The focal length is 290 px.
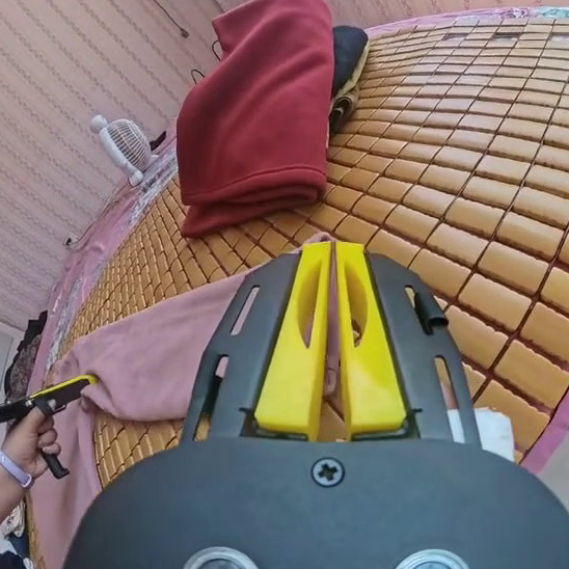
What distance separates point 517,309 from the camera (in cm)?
10.6

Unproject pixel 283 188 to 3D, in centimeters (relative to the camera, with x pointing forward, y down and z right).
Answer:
(23.8, -8.0, -0.2)

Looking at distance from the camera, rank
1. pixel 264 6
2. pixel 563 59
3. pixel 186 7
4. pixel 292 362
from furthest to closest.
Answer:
pixel 186 7
pixel 264 6
pixel 563 59
pixel 292 362

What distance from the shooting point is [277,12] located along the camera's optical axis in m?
0.248

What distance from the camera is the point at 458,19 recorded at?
24.1 cm

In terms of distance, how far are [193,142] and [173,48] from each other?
150.6 cm

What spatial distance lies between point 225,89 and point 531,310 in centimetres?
34.0

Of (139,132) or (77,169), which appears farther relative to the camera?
(77,169)

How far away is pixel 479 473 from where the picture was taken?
0.041 m

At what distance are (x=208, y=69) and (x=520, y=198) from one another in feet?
5.851

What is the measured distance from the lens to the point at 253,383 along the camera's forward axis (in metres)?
0.071

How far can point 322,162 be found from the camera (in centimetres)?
22.8

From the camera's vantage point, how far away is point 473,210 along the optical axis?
14.0 centimetres

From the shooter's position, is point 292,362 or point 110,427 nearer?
point 292,362

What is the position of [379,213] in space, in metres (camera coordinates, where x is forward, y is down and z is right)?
(0.188, -0.048, 0.065)

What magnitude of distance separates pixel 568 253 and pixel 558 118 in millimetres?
109

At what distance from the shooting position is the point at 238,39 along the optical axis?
29.5 cm

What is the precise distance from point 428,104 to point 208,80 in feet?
0.801

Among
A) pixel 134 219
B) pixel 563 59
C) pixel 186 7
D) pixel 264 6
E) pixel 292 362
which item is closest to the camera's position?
pixel 292 362

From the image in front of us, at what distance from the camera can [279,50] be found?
0.831 ft

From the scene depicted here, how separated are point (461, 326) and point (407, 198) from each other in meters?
0.096

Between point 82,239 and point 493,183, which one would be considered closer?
point 493,183

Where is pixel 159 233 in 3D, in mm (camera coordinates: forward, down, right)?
(496, -85, -224)
